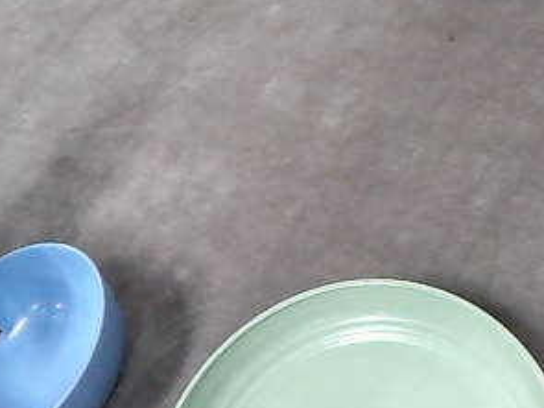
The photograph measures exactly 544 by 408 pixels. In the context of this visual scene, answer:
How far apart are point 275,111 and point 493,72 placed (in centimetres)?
14.2

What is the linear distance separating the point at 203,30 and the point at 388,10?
0.154 metres

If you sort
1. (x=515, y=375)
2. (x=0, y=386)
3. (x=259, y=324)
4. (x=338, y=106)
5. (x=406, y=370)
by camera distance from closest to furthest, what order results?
(x=515, y=375), (x=406, y=370), (x=259, y=324), (x=0, y=386), (x=338, y=106)

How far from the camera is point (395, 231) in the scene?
1.492 ft

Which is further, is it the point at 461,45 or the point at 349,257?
the point at 461,45

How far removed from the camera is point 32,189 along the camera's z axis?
62.6 cm

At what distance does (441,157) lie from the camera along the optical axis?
0.470 meters

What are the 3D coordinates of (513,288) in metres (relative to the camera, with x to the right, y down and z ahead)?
(0.117, 0.041, 0.406)

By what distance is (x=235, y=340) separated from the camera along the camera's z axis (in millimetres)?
425

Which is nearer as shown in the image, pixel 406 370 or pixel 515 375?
pixel 515 375

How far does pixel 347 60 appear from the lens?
0.551 metres

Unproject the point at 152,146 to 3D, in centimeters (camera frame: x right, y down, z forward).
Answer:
(-8.6, -4.1, 59.1)

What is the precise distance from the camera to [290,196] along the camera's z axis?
0.503m

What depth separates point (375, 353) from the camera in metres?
0.409

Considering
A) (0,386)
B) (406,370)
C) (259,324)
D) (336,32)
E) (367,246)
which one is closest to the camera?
(406,370)

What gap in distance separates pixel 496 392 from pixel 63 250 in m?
0.259

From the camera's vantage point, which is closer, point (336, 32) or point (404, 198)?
point (404, 198)

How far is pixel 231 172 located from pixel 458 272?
0.580ft

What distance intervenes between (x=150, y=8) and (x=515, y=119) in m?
0.351

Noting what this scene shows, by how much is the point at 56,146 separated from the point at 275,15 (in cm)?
19.7

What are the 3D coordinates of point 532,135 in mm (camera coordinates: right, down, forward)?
(139, -37, 452)

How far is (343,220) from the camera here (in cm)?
47.5

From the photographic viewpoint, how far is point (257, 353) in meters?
0.426
